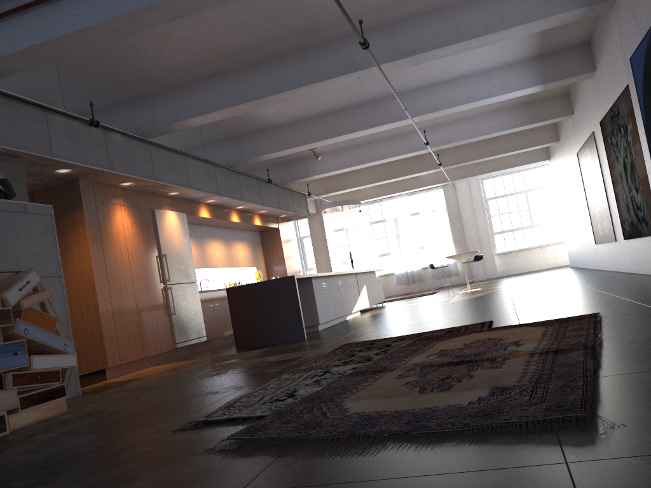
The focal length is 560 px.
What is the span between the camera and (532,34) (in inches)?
343

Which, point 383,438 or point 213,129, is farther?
point 213,129

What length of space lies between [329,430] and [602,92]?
28.8ft

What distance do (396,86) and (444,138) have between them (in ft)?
11.1

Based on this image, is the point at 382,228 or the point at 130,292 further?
the point at 382,228

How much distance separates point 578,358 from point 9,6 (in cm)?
597

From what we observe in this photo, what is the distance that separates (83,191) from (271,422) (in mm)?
5956

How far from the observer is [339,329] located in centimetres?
898

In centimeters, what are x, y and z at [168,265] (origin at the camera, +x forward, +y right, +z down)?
(905, -291, 15)

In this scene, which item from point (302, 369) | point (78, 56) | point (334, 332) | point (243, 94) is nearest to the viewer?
point (302, 369)

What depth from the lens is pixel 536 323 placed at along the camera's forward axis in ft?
16.4

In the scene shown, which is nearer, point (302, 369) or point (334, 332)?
point (302, 369)

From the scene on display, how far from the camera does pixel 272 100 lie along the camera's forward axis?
806 cm

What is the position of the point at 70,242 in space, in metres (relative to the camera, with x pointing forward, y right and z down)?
(7.58, -3.75, -0.19)

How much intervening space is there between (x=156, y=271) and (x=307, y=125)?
402cm

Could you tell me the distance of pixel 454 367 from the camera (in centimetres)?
349

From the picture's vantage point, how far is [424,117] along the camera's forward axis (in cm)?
1039

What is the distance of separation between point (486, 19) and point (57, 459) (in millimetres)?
6676

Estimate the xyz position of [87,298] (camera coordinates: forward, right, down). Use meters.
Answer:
(7.51, -3.50, 0.57)

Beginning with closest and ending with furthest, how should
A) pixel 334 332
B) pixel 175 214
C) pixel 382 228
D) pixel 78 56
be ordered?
pixel 78 56, pixel 334 332, pixel 175 214, pixel 382 228

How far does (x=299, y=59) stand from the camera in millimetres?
7775

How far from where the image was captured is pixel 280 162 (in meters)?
13.9

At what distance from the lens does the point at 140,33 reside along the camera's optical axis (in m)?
6.54
